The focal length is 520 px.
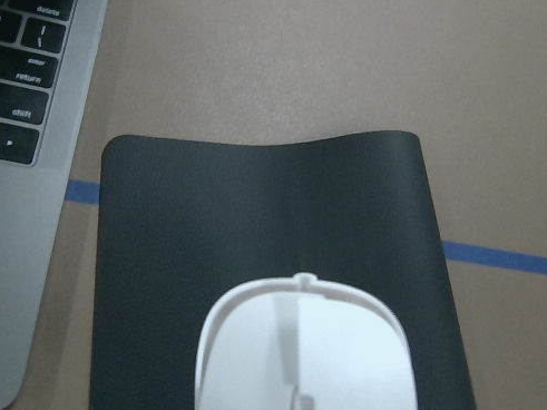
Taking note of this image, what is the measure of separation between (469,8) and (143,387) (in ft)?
1.030

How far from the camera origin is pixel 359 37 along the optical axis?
12.29 inches

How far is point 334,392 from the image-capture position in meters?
0.149

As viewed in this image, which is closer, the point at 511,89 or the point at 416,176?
the point at 416,176

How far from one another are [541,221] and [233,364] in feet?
0.735

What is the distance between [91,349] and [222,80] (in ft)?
0.481

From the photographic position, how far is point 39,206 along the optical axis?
0.211 meters

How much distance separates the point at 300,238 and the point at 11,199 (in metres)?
0.127

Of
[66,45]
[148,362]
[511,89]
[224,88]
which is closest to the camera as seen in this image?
[148,362]

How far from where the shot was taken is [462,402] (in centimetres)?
23.2

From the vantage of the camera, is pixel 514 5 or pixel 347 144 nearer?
pixel 347 144

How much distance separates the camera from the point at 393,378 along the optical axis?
0.548 ft

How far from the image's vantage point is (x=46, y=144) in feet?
0.729

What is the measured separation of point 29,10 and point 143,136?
8.2cm

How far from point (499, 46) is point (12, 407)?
344mm

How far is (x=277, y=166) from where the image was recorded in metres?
0.259

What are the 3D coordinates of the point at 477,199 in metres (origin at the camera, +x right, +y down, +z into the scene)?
(0.113, -0.003, 0.290)

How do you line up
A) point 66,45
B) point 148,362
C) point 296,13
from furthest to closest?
point 296,13
point 66,45
point 148,362

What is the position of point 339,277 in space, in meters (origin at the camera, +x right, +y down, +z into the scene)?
(0.030, 0.034, 0.240)

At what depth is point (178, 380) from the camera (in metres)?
0.206

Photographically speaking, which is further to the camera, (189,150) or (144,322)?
(189,150)

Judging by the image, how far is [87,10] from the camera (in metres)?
0.252

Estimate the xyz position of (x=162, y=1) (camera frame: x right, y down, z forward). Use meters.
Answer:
(-0.060, -0.110, 0.278)
